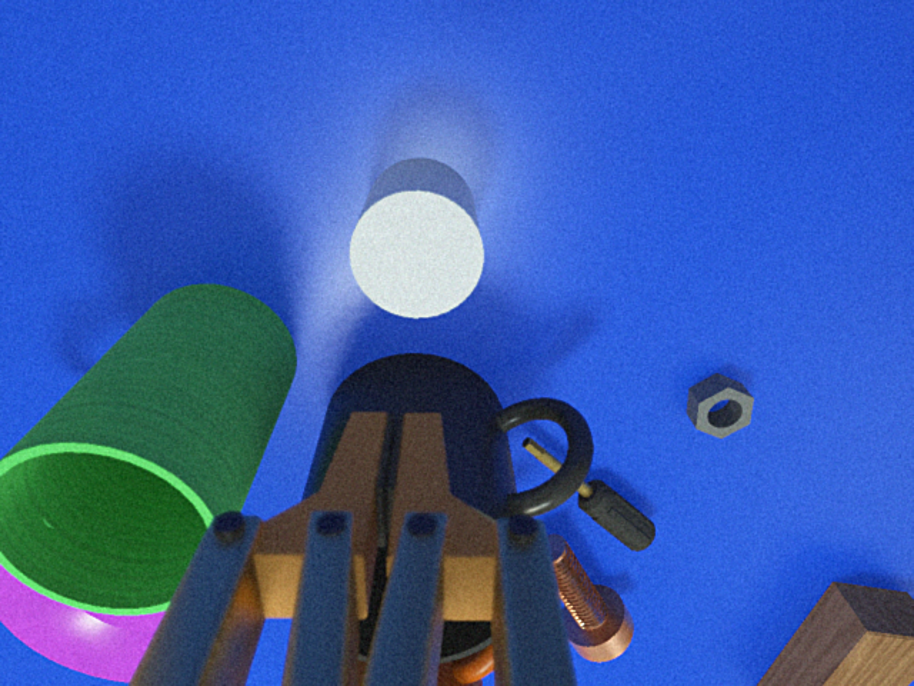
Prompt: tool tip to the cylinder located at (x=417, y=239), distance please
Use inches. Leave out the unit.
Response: 3.7

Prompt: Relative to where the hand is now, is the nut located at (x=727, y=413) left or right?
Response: right

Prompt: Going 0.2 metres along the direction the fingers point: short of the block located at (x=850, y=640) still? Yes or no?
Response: no

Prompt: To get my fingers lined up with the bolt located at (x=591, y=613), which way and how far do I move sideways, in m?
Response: right by 0.087

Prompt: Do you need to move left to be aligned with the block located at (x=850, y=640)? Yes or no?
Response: no

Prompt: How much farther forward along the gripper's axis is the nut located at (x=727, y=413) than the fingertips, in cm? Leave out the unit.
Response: 14.5

